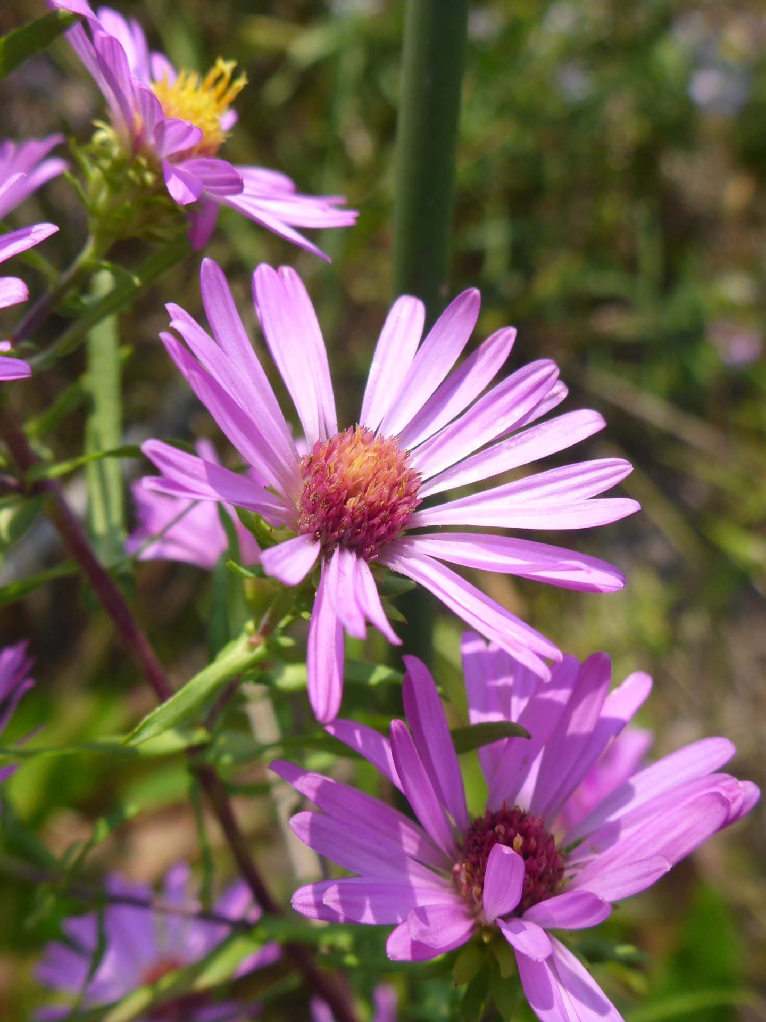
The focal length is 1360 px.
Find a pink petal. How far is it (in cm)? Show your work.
Location: (536, 499)
Edge pixels: (411, 524), (630, 470)
Apparent span = √((630 - 411)² + (524 - 470)²) = 226 px
Actual span ≈ 1.5 cm
Depth = focal length × actual span / apparent span = 1360 × 1.5 / 226 = 9.0 cm
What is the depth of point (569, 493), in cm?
8.9
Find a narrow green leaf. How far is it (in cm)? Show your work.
Location: (105, 431)
Edge pixels: (103, 270), (107, 562)
Apparent span = √((107 - 103)² + (562 - 270)²) = 292 px
Actual span ≈ 2.3 cm
Depth = focal length × actual span / apparent span = 1360 × 2.3 / 292 = 10.7 cm
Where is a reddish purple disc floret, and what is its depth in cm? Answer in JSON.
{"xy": [357, 492], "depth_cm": 9.2}
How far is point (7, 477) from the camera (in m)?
0.096
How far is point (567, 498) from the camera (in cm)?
8.8
